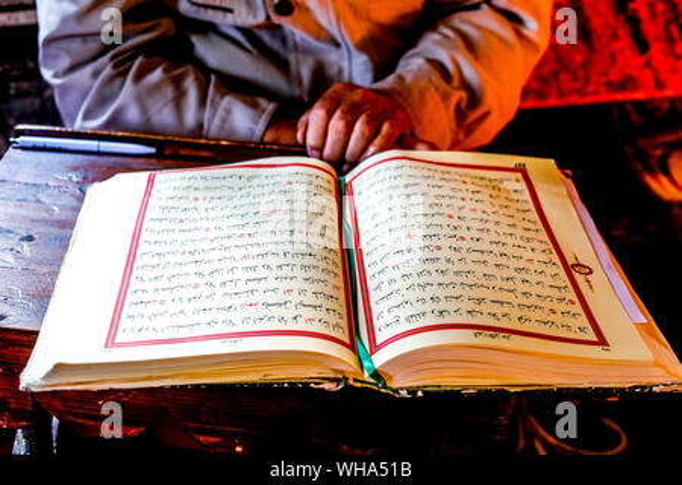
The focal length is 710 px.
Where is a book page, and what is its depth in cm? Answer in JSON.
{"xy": [206, 264], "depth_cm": 48.4}
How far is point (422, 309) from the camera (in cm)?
45.3
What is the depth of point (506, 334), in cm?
44.7
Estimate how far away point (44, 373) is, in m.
0.43
